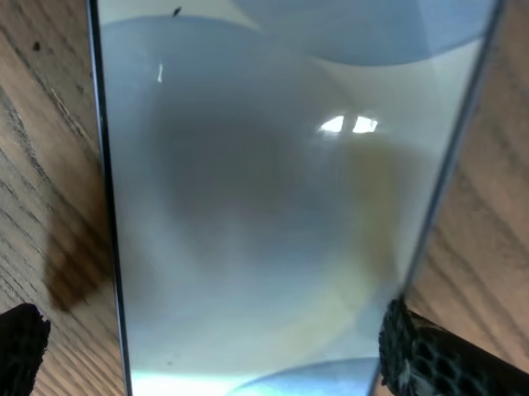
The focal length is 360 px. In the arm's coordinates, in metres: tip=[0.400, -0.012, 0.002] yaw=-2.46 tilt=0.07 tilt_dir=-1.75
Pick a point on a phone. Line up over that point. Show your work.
Phone: at (284, 106)
Going straight down, the gripper lands at: (213, 310)
Gap right in the image ≈ 0.015 m
Gap up in the image ≈ 0.057 m
Image right, in the arm's axes = (cos(yaw), sin(yaw)) = (cos(-2.46), sin(-2.46)) = (-0.777, -0.630)
Image up, in the arm's axes = (-sin(yaw), cos(yaw)) = (0.630, -0.777)
Move = gap right · image right + gap up · image up = 0.015 · (-0.777, -0.630) + 0.057 · (0.630, -0.777) = (0.024, -0.054) m
New position = tip + move = (0.400, -0.012) + (0.024, -0.054) = (0.424, -0.066) m
Length of the move = √(0.024² + (-0.054)²) = 0.059 m
Lined up already (within 0.02 m)? 0.059 ≥ 0.02, so no
